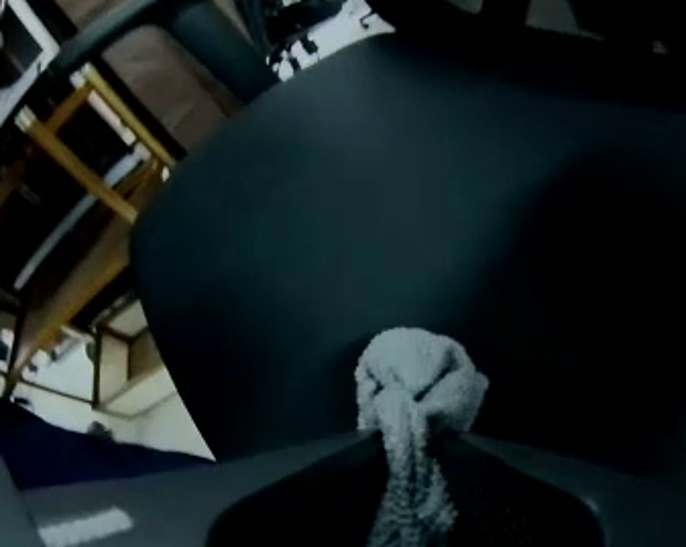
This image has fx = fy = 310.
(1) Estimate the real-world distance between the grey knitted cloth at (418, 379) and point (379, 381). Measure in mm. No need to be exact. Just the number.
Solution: 14
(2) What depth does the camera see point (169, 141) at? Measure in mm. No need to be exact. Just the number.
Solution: 665
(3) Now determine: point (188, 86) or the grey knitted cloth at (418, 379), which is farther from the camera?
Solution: point (188, 86)
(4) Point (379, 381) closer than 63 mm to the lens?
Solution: no
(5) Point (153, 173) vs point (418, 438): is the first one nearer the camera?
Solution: no
